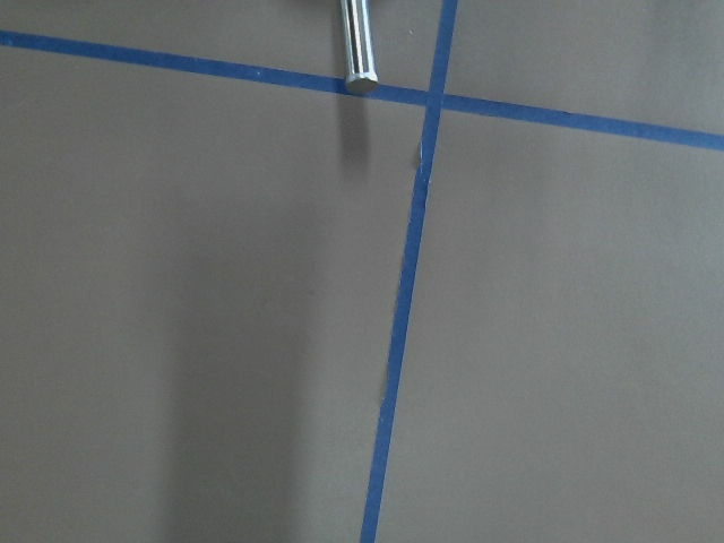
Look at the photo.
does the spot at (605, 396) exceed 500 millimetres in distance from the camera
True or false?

false

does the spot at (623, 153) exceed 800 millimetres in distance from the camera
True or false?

false

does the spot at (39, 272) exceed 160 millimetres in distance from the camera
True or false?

true

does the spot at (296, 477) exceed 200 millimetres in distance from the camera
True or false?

true

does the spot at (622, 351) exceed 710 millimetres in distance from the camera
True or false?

false

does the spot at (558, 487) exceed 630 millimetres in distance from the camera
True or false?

false

